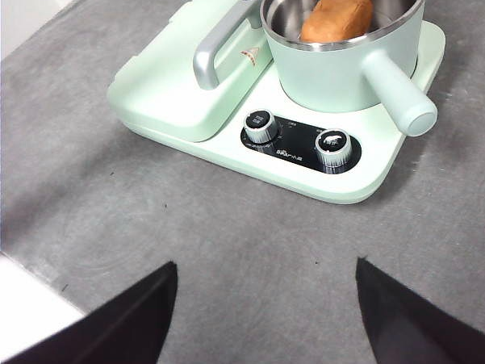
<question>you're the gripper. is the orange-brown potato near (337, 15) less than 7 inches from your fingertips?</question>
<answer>no</answer>
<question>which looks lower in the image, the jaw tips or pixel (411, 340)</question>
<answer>pixel (411, 340)</answer>
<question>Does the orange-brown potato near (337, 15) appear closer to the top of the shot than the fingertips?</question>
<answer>yes</answer>
